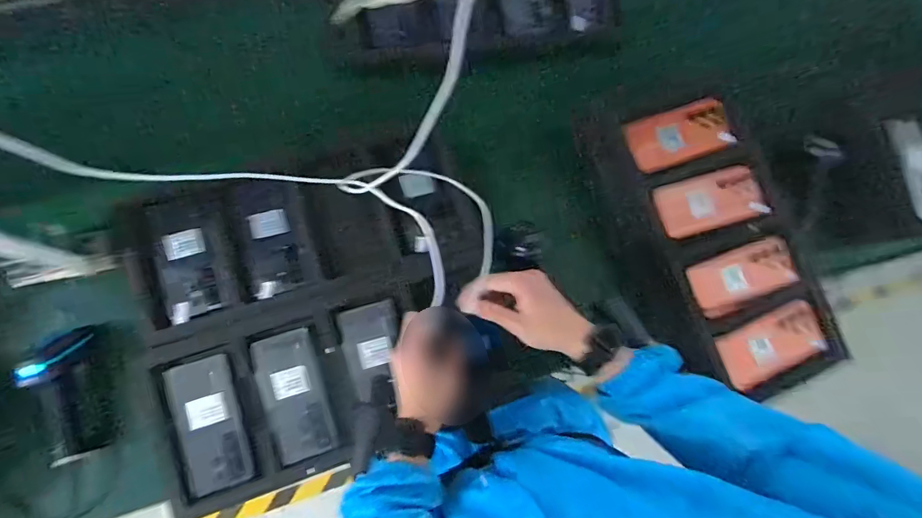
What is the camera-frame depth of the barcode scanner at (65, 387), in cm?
60.3
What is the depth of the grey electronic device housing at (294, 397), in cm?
63.2
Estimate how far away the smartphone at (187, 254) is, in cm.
66.7
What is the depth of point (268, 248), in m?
0.677
